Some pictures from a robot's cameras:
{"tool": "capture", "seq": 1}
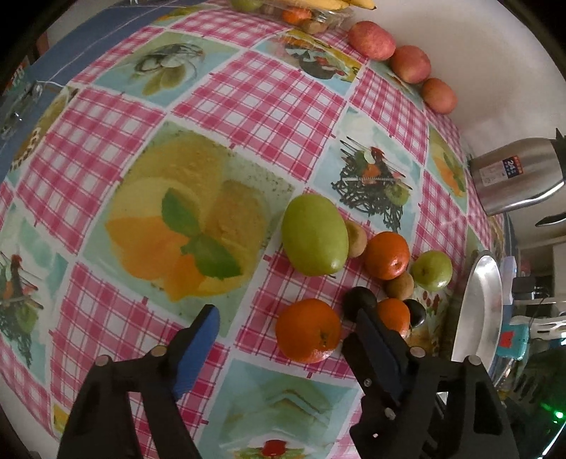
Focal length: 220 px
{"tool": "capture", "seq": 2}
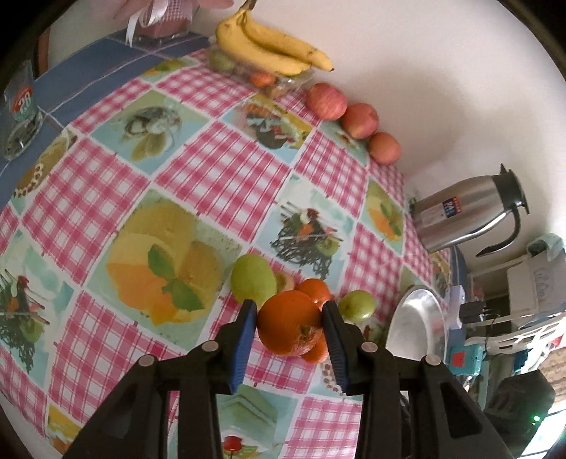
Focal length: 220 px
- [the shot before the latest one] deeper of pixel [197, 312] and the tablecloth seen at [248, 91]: The tablecloth seen at [248, 91].
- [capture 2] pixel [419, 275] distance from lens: 14.6 in.
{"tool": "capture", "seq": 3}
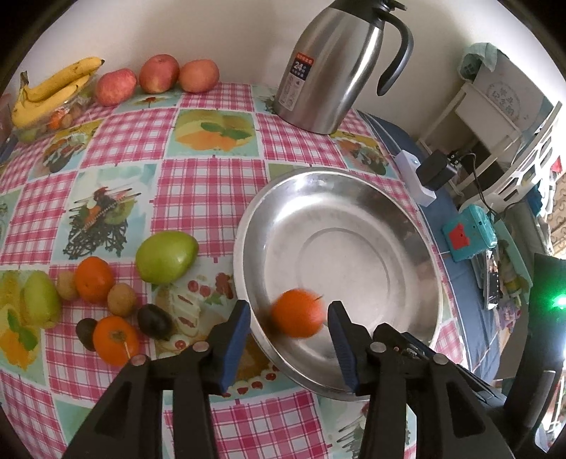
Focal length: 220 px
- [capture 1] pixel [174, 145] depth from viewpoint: 5.0 in.
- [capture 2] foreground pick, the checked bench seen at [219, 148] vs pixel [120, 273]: Pixel [120, 273].
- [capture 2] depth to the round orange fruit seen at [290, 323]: 4.3 in.
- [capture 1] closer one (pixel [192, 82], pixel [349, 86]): Pixel [192, 82].
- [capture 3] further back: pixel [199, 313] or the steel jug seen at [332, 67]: The steel jug seen at [332, 67].
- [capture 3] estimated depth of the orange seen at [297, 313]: 5.7 in.
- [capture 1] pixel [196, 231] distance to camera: 5.0 in.
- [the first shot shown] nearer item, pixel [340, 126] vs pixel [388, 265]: Pixel [388, 265].
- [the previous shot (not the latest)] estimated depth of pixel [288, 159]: 10.9 in.
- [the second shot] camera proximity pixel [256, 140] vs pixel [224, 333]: Pixel [224, 333].
